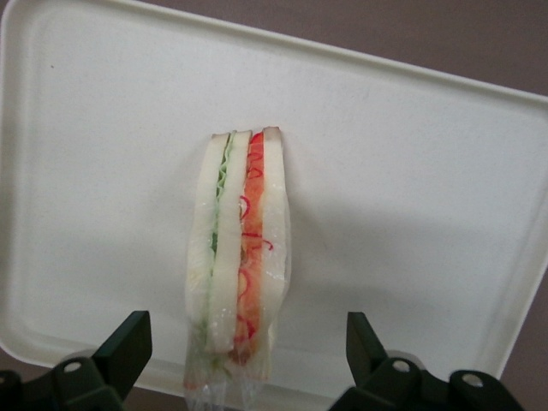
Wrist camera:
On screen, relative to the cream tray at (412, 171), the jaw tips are lower.
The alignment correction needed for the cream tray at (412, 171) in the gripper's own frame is 0.105 m right and 0.067 m up.
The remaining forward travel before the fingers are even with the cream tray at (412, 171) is 0.073 m.
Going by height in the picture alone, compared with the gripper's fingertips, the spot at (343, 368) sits lower.
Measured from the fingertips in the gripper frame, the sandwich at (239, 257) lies 0.006 m left, 0.029 m up and 0.005 m forward.
